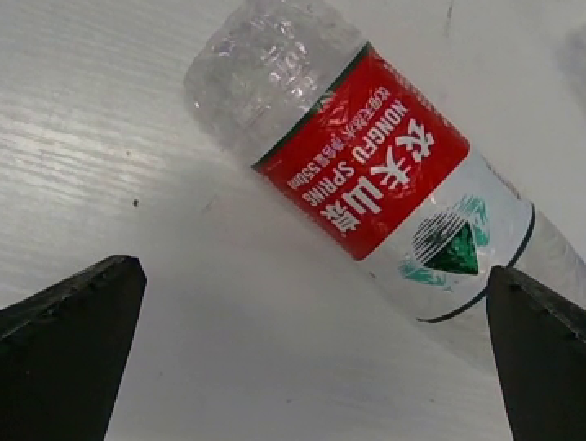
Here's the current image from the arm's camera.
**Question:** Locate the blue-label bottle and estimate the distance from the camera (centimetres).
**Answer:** Blue-label bottle not found.

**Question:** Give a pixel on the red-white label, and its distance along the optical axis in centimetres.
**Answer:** 361,159, 20.7 cm

